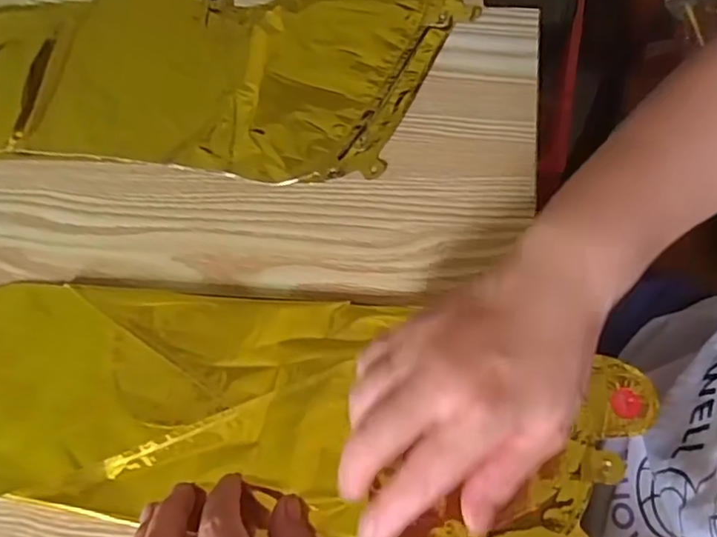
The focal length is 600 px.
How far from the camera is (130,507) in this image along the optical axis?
327 millimetres

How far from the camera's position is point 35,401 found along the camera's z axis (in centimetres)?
36.2

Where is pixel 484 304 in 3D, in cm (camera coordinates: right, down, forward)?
(5.7, 1.6, 26.1)

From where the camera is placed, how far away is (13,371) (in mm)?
373

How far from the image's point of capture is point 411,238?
37.1cm

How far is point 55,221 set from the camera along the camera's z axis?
0.42m

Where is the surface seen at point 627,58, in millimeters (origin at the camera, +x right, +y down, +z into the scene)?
(579, -450, 1215)

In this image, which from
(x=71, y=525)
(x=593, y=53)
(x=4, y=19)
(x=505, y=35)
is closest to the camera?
(x=71, y=525)

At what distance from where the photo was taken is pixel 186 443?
1.098 feet

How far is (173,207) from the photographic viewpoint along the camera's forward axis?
1.341 ft

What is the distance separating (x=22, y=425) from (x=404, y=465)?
229mm

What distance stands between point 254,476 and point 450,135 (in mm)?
245

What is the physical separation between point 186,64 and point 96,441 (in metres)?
0.27

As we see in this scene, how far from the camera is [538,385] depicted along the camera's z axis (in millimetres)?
244

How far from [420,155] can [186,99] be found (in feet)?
0.58

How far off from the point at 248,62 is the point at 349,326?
0.733 ft

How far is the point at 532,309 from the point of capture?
24.9 cm

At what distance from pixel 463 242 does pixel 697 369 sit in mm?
162

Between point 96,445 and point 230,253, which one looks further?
point 230,253

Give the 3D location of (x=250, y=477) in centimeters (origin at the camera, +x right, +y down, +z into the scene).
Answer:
(-5.5, 11.0, 32.5)

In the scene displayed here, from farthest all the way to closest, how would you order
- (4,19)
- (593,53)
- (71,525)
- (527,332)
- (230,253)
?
(593,53), (4,19), (230,253), (71,525), (527,332)

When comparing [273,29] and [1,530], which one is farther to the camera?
[273,29]

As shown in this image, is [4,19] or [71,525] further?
[4,19]
